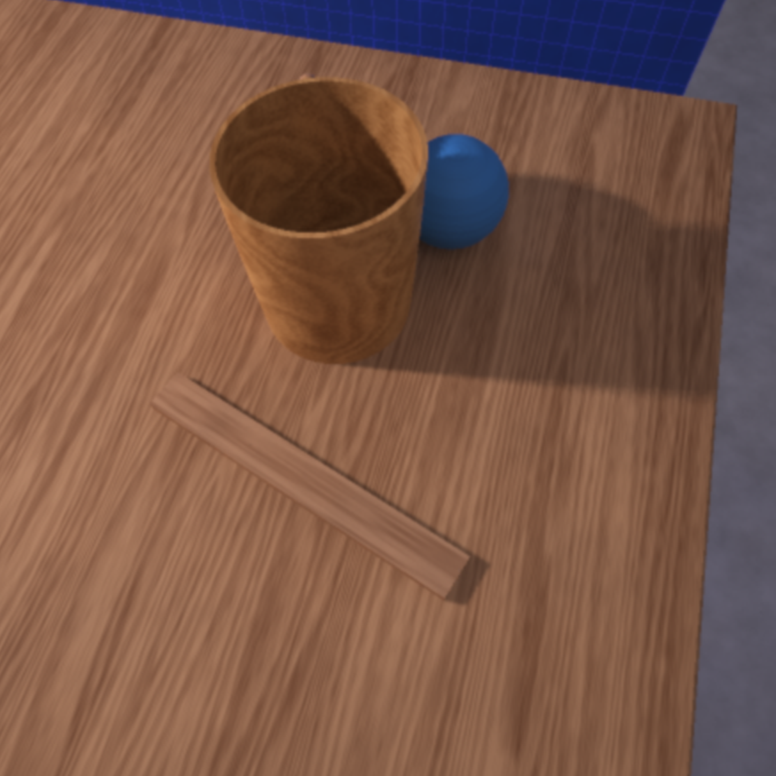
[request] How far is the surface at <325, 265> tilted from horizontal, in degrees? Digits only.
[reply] 88
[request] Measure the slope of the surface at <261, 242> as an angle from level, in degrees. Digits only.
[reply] 88
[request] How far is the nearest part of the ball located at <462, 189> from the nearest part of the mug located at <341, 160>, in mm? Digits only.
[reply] 8
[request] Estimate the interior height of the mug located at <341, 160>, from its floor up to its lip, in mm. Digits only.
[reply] 97
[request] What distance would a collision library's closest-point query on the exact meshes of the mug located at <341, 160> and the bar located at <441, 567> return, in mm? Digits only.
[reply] 42
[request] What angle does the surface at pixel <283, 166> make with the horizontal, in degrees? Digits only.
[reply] 87
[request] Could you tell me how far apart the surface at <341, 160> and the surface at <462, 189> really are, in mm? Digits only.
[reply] 59
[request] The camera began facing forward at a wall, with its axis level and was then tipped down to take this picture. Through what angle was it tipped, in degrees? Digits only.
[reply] 62
